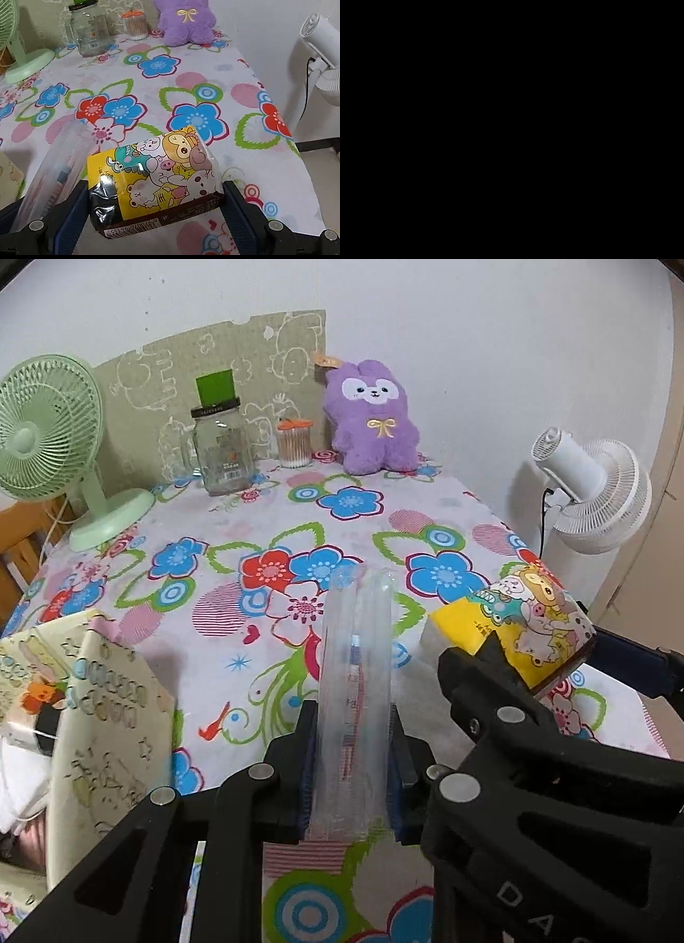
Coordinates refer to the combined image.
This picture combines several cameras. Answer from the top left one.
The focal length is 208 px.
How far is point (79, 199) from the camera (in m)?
0.095
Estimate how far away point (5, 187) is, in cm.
19.4
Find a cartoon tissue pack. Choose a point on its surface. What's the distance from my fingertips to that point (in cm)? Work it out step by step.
Where the fingertips would meet: pixel (157, 187), depth ≈ 12.9 cm
Cartoon tissue pack: pixel (158, 180), depth ≈ 10.7 cm
Forward = object depth - fingertip depth = 10.7 - 12.9 = -2.2 cm
Right of the fingertips ≈ 0.0 cm
Down from the fingertips ≈ -1.0 cm
Distance = √(forward² + right² + down²) = √((-2.2)² + 0.0² + (-1.0)²) = 2.4 cm
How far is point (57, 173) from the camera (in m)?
0.125
